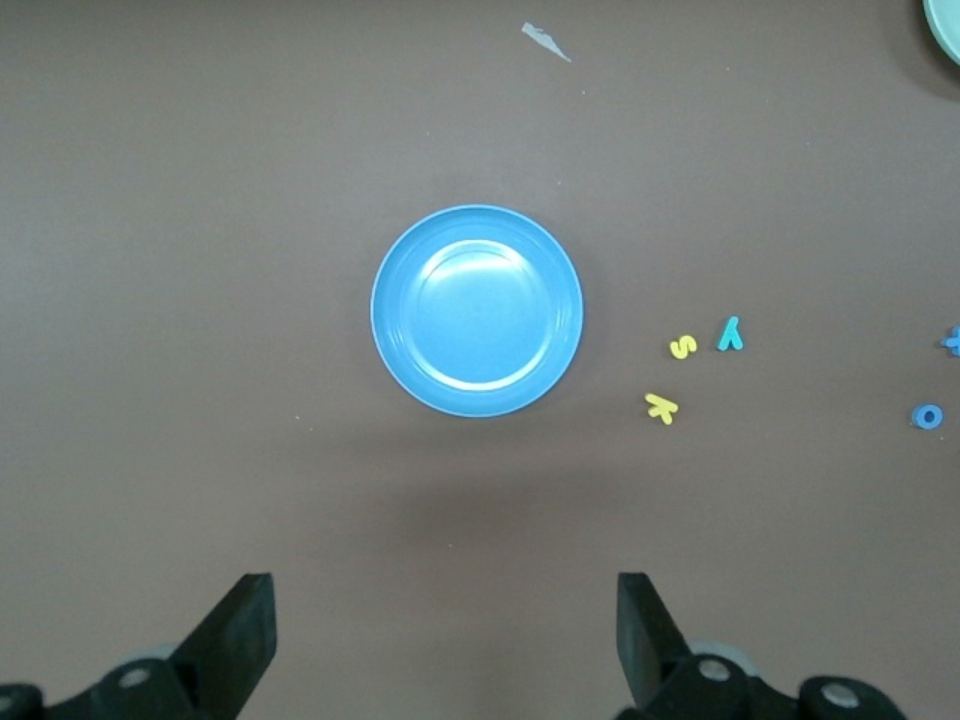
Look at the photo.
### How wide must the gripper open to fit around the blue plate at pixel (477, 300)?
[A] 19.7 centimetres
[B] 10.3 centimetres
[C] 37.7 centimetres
A

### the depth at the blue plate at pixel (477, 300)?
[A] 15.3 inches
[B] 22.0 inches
B

